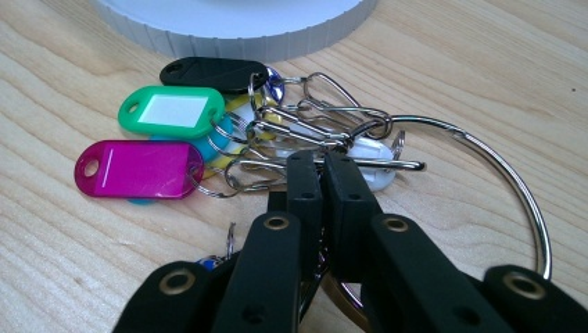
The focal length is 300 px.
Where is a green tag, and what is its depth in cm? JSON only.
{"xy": [164, 110], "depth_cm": 11.1}
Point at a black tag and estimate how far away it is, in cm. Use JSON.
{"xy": [223, 74], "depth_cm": 12.6}
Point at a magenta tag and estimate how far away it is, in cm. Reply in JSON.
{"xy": [125, 169], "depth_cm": 10.4}
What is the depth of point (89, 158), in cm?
10.8
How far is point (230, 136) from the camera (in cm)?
11.5
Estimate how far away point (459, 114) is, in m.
0.13
